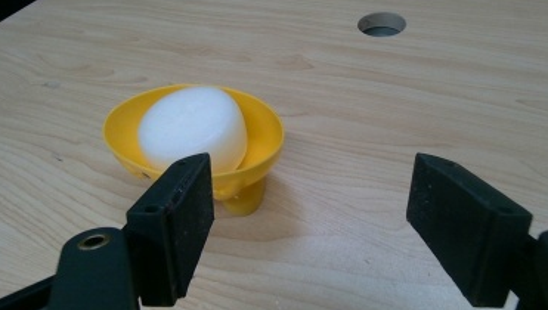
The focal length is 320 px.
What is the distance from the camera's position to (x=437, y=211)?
0.088 meters

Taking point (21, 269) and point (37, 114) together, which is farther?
point (37, 114)

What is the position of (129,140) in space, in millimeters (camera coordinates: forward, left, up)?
(221, 98, 9)

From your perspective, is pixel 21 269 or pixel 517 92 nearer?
pixel 21 269

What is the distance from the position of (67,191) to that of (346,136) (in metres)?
0.228

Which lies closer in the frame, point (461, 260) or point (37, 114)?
point (461, 260)

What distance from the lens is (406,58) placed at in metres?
0.301

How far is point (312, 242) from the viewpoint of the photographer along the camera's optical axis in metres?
0.200

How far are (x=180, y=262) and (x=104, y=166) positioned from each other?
23.1 centimetres

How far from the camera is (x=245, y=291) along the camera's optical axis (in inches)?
7.38

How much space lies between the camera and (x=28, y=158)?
0.295 metres

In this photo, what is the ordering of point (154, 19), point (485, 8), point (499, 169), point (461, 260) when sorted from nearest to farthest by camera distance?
point (461, 260), point (499, 169), point (485, 8), point (154, 19)

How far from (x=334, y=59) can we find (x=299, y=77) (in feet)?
0.137

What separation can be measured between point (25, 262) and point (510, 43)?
435 millimetres

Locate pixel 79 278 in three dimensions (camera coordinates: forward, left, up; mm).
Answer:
(57, 35, -22)

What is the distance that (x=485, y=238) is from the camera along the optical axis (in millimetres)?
70

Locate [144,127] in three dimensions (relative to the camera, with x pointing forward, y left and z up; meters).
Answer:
(0.197, 0.078, 0.016)

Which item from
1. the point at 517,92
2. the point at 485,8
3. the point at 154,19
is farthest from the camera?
the point at 154,19

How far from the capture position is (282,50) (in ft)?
1.112

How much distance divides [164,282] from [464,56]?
317mm

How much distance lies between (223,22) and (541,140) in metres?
0.340

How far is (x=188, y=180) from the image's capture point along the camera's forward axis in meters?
0.087

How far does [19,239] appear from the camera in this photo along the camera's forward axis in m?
0.239
